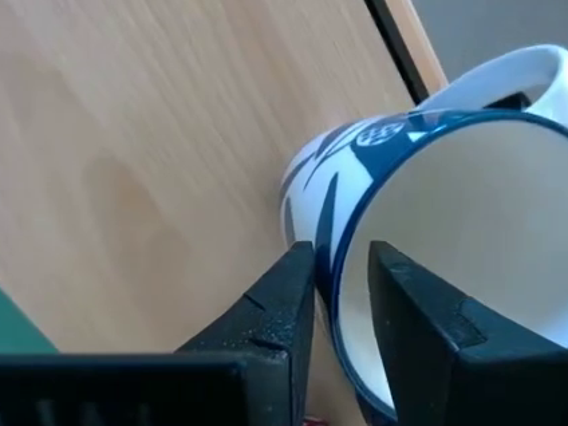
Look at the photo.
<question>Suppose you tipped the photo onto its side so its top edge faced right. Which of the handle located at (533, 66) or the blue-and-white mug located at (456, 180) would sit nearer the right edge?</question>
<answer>the handle</answer>
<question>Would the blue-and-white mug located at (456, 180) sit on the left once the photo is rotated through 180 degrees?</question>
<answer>yes</answer>
